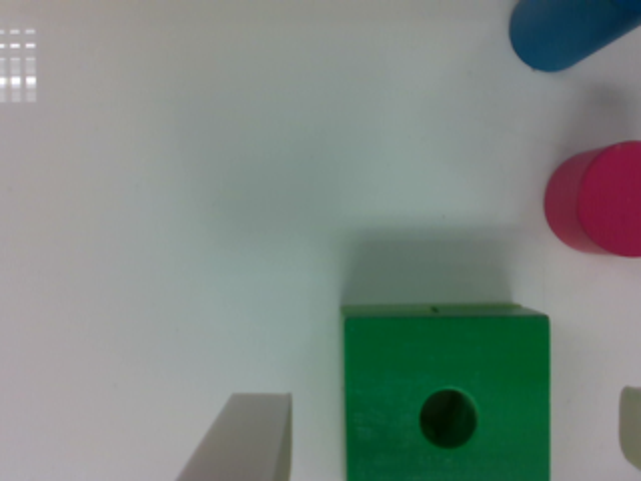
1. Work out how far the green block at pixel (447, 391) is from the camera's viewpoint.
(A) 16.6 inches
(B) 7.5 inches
B
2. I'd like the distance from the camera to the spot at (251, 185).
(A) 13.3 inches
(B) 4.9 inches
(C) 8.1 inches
C
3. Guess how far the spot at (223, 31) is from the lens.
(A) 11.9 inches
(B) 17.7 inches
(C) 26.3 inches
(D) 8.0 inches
D
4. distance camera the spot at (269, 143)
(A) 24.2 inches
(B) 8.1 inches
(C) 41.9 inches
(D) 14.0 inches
B
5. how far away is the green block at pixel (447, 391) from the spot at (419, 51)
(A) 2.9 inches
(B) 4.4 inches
B
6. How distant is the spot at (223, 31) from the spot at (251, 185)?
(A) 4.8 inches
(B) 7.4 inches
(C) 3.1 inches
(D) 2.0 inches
D
